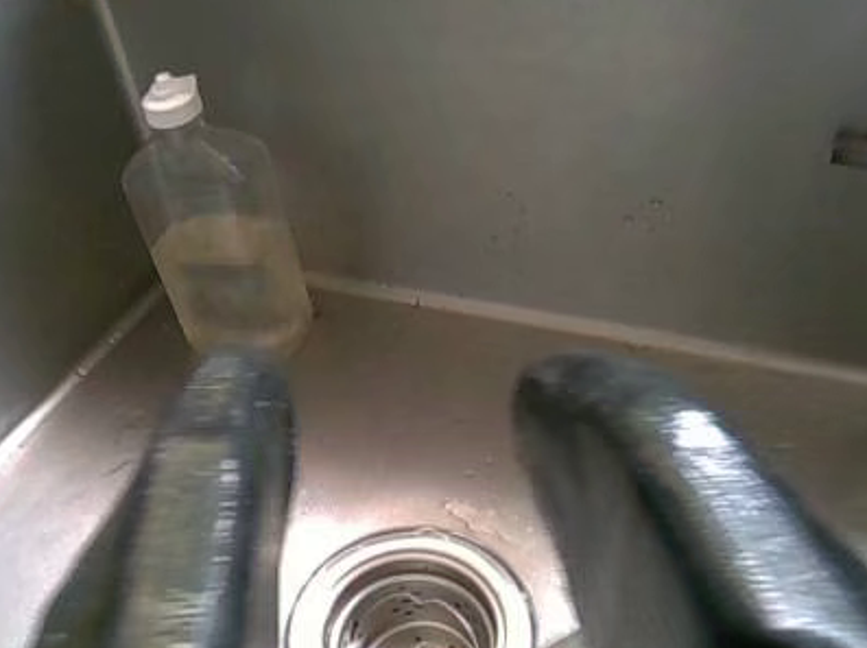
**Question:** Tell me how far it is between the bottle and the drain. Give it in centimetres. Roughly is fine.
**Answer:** 23

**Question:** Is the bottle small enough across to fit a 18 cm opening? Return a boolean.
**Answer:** True

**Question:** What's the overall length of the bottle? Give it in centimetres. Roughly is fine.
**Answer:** 16

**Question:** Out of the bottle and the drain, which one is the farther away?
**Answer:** bottle

